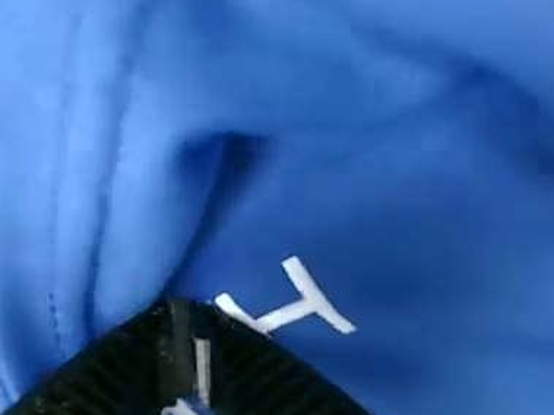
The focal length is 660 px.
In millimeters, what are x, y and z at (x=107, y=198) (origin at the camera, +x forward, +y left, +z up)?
(111, 29, 2)

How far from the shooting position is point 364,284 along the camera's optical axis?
131mm

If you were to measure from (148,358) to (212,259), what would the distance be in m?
0.024

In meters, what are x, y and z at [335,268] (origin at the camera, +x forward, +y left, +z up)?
(0.129, -0.011, -0.012)

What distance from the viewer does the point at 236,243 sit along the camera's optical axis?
126 millimetres

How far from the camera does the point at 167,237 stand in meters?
0.117

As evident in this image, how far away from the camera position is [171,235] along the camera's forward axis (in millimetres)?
117

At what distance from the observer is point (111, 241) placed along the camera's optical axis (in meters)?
0.115

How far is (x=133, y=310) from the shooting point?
0.405 ft

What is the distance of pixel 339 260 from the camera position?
0.423 ft

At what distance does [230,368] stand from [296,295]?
2.8 cm

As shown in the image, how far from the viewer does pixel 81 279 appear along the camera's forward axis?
0.117m

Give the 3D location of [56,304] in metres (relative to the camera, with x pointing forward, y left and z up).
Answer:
(0.118, 0.040, -0.018)

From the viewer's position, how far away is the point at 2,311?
0.374ft

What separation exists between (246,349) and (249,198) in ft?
0.092
